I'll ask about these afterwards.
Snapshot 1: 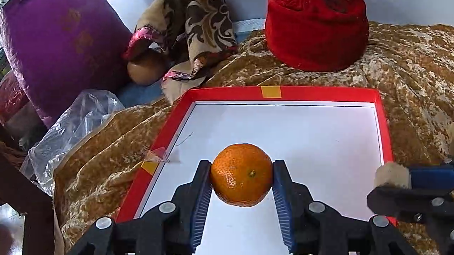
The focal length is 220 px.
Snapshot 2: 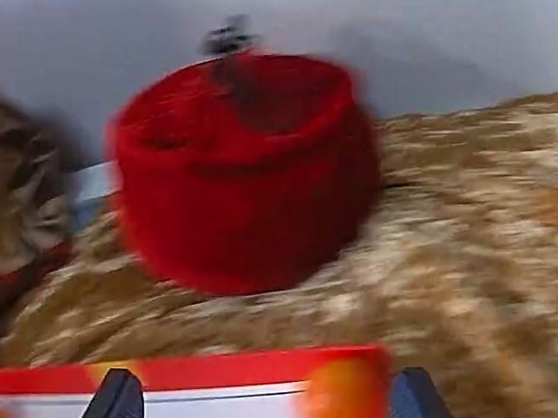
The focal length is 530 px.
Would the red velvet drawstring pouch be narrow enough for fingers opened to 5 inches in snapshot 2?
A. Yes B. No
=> B.
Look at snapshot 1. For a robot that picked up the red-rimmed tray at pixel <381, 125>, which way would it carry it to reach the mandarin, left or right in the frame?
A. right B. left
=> B.
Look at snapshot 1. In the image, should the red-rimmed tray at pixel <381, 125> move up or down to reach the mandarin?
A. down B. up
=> A.
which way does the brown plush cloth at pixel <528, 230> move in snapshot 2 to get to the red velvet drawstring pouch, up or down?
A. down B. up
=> B.
